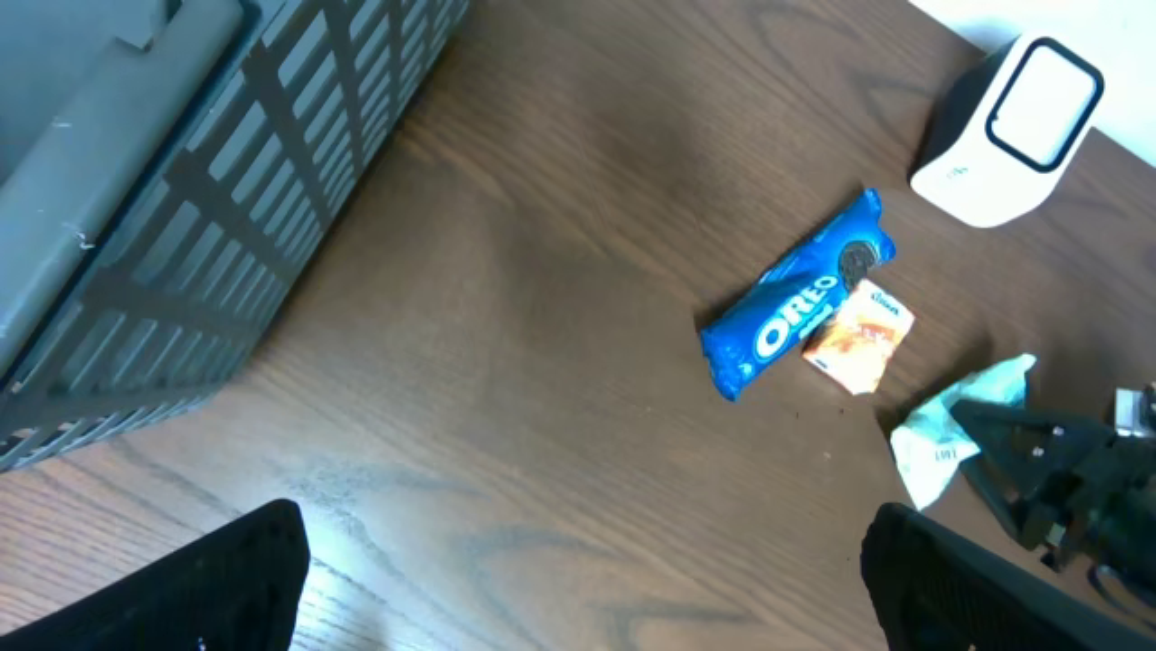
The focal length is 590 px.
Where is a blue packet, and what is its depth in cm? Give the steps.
Position in the image: (801, 290)
Endpoints: (775, 266), (823, 320)
Apparent span = sqrt((823 - 775)^2 + (320 - 266)^2) = 72 px
Actual span: about 5.4 cm
Distance = focal length * actual span / apparent span = 590 * 5.4 / 72 = 44.2 cm
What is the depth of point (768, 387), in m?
0.437
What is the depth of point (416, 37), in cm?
30.0
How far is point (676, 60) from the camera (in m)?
0.452
